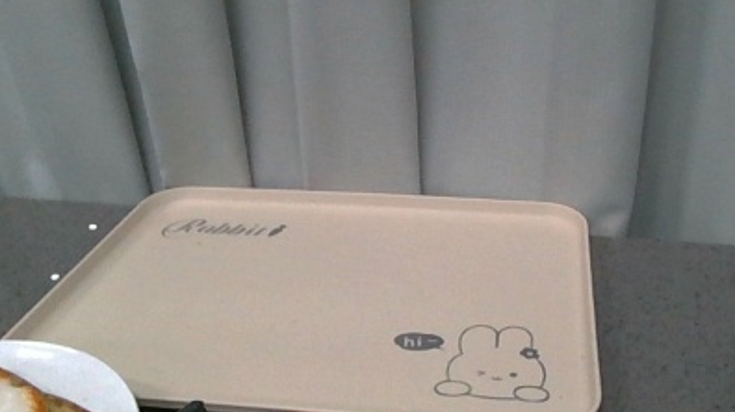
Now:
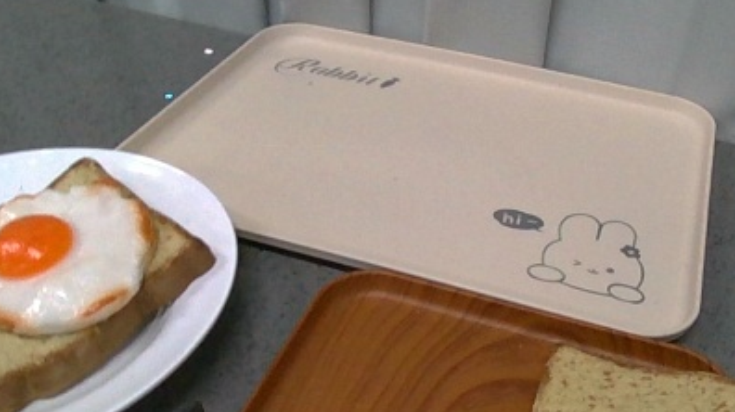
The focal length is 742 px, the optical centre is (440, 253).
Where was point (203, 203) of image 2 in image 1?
[100, 378]
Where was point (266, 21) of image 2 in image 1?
[148, 189]
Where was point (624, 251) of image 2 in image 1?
[523, 354]
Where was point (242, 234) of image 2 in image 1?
[145, 403]
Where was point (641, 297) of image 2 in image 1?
[546, 395]
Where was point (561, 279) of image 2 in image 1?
[468, 391]
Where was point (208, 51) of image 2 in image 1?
[92, 226]
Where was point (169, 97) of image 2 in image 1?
[56, 278]
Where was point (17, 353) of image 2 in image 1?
out of view
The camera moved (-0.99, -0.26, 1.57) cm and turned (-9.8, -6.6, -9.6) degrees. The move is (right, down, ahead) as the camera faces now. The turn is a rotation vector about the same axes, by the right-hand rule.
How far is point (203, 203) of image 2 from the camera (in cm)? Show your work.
Same point in image 1: (100, 378)
Lens distortion: small
Without the rotation = (100, 378) rotated by (9.8, 6.6, 9.6) degrees = (196, 199)
Parallax in x = 196 - 203 = -7 px, too small to triangulate
Depth ≈ 41.4 cm
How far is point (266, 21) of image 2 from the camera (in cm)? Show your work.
Same point in image 1: (148, 189)
Lens distortion: small
Without the rotation = (148, 189) rotated by (9.8, 6.6, 9.6) degrees = (259, 22)
Parallax in x = 259 - 266 = -7 px, too small to triangulate
Depth ≈ 64.6 cm
